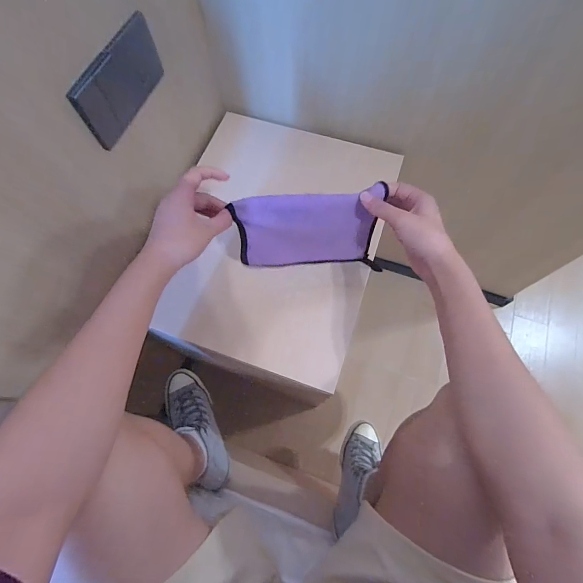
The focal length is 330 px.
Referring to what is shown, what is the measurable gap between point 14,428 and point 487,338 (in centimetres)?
39.1

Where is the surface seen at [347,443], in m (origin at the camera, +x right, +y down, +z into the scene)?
(0.125, 0.341, 0.747)

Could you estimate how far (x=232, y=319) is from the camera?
580mm

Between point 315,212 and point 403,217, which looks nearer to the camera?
point 403,217

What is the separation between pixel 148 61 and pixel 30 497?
54.1 centimetres

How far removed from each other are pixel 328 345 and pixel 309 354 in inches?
1.40

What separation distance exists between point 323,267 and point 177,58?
413mm

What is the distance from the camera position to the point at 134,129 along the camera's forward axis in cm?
50.8

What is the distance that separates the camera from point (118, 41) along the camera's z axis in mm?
425

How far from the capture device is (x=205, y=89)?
0.62 m

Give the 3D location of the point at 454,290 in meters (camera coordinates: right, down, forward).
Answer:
(0.166, -0.001, 0.340)

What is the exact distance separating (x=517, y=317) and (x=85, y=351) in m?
1.22

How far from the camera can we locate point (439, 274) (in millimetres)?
349

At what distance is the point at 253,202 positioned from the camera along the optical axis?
41.3 centimetres

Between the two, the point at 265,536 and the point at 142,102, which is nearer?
the point at 142,102

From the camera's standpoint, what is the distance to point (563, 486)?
0.786 feet

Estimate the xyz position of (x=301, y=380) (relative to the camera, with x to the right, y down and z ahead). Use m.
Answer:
(0.016, 0.145, 0.544)

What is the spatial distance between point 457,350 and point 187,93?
59.2 cm

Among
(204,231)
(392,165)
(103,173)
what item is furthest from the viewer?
(392,165)

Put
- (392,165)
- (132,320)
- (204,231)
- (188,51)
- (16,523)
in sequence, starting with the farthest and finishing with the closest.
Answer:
(392,165), (188,51), (204,231), (132,320), (16,523)

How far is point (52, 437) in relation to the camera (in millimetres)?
248

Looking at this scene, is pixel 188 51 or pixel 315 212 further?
pixel 188 51

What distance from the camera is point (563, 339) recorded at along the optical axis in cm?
107.3
